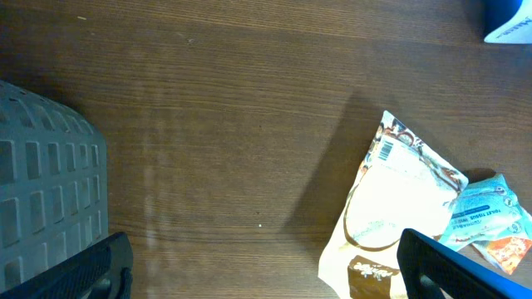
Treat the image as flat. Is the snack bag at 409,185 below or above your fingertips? The snack bag at 409,185 appears above the fingertips in the image.
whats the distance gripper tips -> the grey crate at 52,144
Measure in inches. 8 inches.
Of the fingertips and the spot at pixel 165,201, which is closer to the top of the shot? The spot at pixel 165,201 is closer to the top edge than the fingertips.
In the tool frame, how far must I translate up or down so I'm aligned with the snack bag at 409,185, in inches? You'd move 4 inches down.
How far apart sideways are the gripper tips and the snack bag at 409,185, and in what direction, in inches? 7 inches to the right, roughly.
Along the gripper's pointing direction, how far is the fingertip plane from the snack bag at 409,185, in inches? Close to 8 inches.
